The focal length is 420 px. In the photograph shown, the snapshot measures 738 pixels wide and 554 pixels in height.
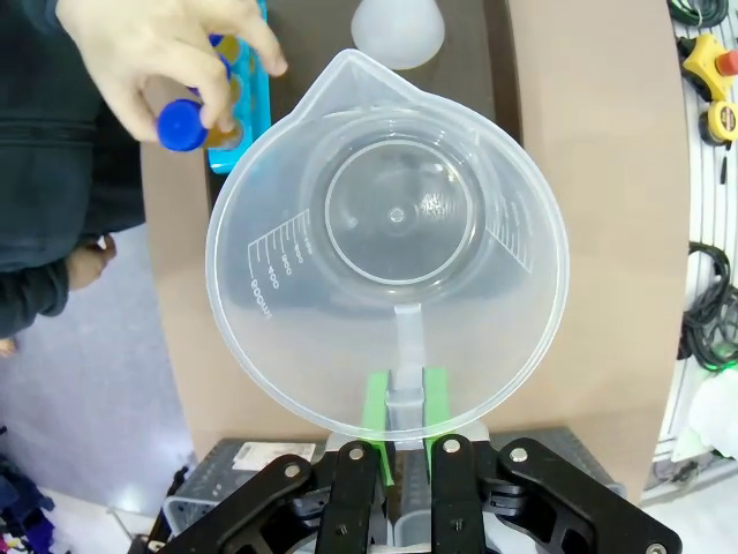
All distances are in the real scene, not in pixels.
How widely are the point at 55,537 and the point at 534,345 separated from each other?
3.227 m

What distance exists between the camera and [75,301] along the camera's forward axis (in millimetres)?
1404

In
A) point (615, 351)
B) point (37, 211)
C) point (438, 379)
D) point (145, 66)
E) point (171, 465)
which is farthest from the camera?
point (171, 465)

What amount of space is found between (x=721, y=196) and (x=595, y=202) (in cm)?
35.2

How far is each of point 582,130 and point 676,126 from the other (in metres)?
0.128

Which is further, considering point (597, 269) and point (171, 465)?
point (171, 465)

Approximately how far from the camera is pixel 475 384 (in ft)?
0.389

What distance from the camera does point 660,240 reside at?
383mm

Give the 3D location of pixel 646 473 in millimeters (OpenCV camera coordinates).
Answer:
(381, 264, 452)

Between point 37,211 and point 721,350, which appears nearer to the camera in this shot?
point 37,211

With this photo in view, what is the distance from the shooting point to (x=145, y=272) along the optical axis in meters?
1.359

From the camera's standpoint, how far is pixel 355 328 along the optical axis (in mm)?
161

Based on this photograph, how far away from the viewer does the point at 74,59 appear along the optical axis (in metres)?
0.311

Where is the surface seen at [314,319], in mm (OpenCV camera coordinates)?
(-21, 13, 147)

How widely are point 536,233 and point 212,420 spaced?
44.7cm

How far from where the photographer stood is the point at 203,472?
38.2 centimetres

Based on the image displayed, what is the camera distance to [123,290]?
4.526 ft

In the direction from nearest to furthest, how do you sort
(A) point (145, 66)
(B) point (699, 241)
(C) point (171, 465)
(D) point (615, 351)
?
(A) point (145, 66) < (D) point (615, 351) < (B) point (699, 241) < (C) point (171, 465)

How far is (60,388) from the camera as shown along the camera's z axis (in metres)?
1.510

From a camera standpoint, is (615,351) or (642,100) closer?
(642,100)

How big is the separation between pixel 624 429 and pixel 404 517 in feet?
1.016

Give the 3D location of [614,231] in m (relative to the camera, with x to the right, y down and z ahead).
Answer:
(0.251, -0.054, 0.383)

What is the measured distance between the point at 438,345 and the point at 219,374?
35.2cm
